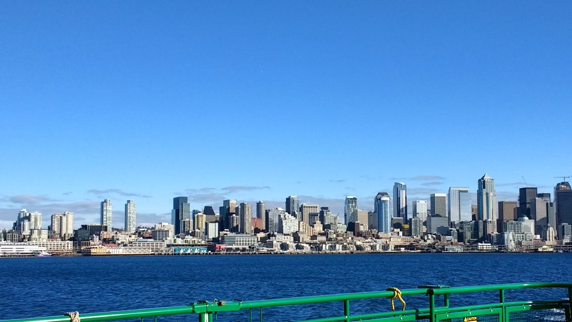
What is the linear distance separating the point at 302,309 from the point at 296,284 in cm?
4417

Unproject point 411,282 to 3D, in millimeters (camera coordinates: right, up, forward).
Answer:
(13745, -13301, 74433)

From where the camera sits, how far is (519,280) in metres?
76.7

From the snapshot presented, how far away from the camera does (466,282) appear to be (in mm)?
71875

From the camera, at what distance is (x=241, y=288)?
67.8m

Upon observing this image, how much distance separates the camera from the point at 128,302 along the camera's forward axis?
48.5m

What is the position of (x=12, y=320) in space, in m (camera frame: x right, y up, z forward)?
(-2.06, -1.21, 5.15)

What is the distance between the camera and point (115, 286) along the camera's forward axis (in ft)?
233

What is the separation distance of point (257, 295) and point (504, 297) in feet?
155

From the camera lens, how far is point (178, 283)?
78834mm

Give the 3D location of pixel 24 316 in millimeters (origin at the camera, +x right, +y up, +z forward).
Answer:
(-14874, -8848, 38828)

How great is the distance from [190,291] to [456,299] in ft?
109

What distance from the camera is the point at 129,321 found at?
29.2m

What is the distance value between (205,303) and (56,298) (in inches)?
2046

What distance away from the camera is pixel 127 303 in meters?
48.1

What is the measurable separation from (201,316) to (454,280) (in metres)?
73.2

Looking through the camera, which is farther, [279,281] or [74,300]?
[279,281]

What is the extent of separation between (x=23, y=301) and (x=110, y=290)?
13763 millimetres

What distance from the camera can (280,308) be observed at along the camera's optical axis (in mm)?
31597
